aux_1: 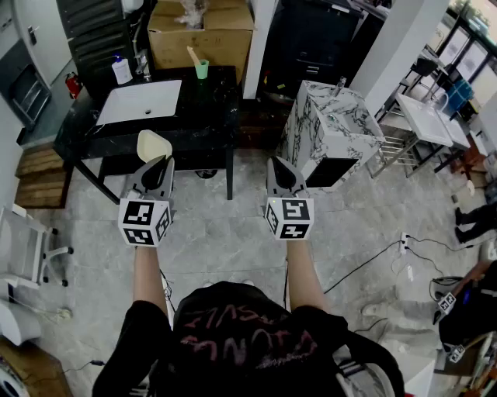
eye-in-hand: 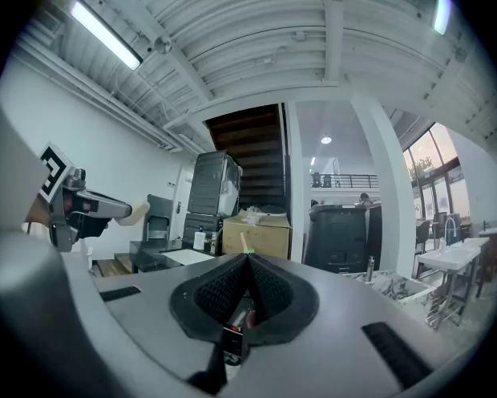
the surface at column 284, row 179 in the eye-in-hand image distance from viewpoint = 2.50 m
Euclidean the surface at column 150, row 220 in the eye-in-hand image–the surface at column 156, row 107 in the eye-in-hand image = 2.26 m
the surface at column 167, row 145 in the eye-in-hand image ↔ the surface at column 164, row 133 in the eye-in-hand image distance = 0.38 m
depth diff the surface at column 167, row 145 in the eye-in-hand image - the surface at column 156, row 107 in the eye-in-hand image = 0.80 m
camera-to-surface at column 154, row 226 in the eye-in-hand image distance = 2.15 m
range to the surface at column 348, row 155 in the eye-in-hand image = 4.02 m
